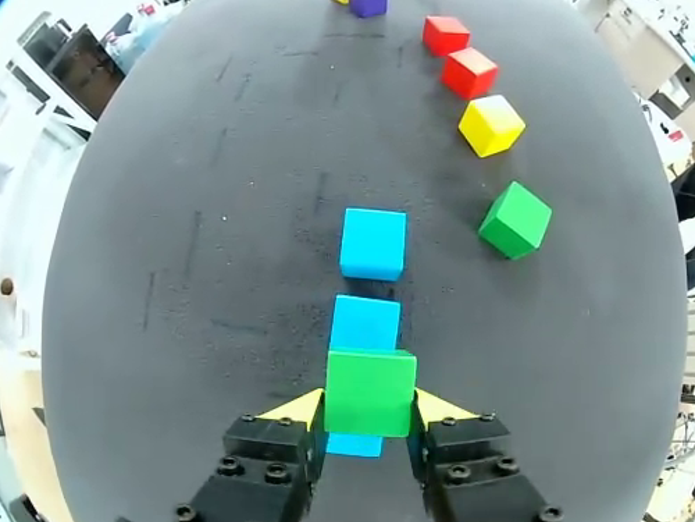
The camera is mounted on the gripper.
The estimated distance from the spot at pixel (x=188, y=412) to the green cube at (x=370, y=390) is 142 mm.
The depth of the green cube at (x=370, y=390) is 94 mm.
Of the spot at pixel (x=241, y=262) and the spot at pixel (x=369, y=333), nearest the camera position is the spot at pixel (x=369, y=333).
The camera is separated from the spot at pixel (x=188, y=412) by 155 mm.
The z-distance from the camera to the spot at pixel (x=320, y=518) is 135 mm.
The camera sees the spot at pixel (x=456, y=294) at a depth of 164 mm.
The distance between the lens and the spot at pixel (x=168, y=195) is 192 mm.
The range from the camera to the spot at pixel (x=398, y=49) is 215 mm.
